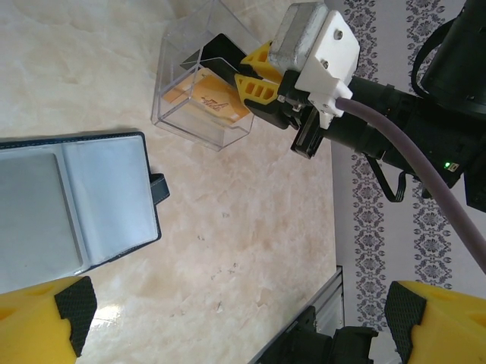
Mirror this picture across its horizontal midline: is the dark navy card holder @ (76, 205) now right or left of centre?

left

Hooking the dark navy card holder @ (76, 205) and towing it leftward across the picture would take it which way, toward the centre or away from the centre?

away from the centre

